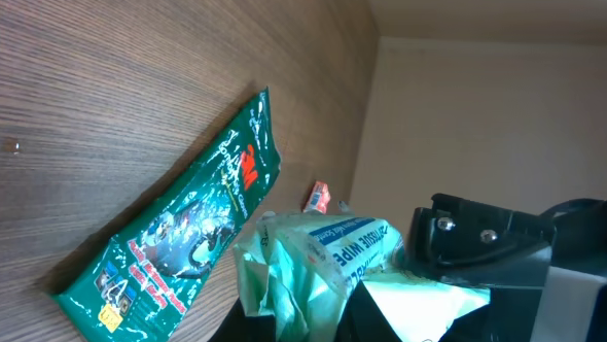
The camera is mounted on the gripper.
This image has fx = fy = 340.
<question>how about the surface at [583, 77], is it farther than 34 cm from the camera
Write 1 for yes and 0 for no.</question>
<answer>1</answer>
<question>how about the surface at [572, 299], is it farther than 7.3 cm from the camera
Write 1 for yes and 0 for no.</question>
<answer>1</answer>
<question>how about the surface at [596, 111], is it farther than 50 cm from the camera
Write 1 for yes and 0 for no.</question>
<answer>1</answer>
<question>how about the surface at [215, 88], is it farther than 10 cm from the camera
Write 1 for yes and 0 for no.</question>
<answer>1</answer>
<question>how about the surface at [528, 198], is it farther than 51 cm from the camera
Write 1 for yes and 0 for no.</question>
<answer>1</answer>
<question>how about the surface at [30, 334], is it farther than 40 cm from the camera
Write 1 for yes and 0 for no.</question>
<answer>0</answer>
